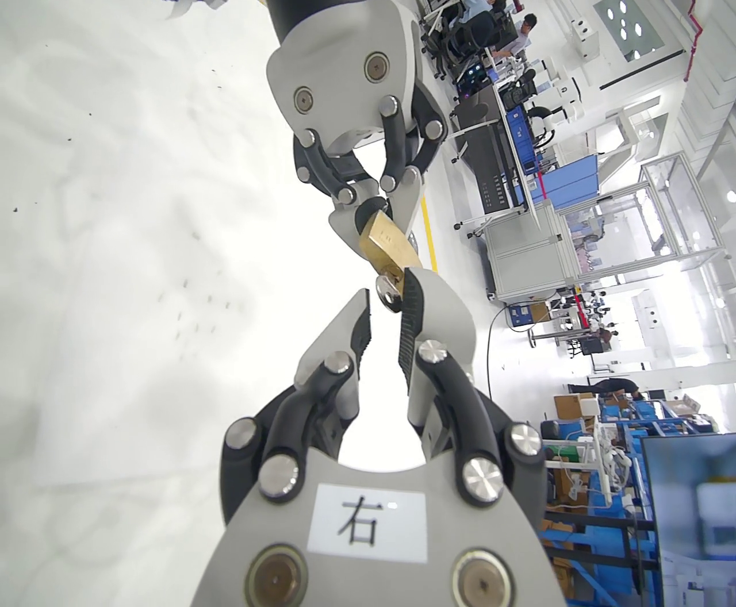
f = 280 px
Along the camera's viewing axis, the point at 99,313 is 19.9 cm out.
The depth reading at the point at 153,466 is 19.8 cm.
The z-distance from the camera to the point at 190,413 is 22.5 cm.
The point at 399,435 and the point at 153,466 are 30.3 cm apart.
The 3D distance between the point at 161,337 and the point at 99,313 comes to 4.7 cm.
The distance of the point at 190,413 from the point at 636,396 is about 689.4 cm.
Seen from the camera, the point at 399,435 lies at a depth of 39.5 cm.
